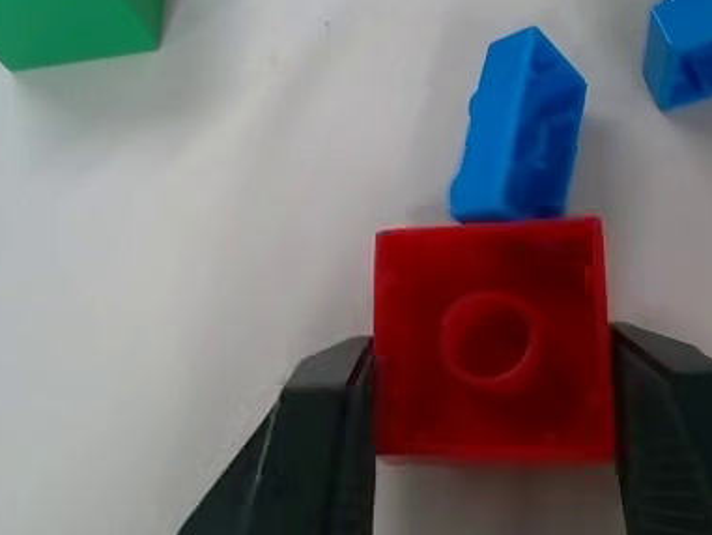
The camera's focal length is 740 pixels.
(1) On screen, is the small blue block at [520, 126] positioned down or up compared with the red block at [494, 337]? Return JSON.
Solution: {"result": "up"}
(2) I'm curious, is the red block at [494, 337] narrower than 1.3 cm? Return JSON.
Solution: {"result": false}
